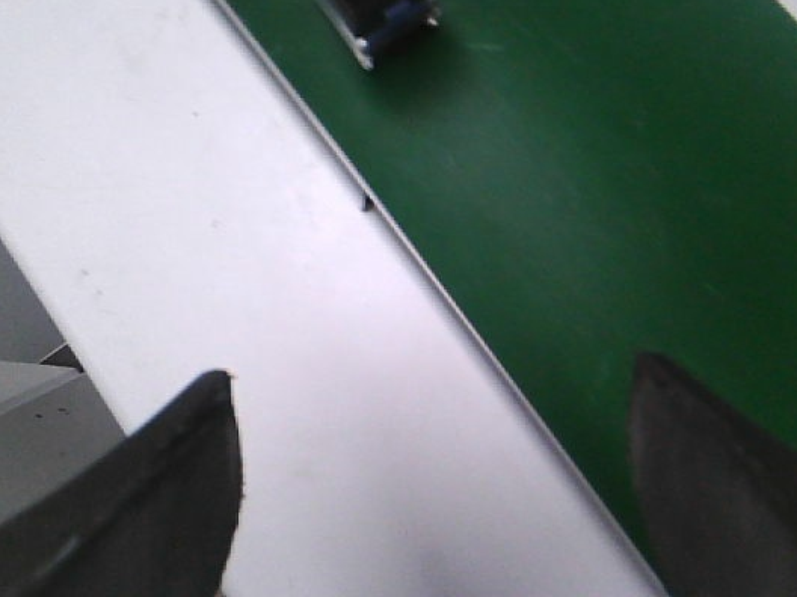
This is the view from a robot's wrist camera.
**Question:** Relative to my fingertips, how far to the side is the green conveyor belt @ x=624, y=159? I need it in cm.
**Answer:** right: 6.0cm

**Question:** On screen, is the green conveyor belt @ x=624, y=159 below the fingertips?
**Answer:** no

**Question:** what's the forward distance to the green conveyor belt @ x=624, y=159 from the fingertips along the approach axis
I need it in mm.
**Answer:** 136mm

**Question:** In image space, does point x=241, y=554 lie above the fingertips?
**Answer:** no

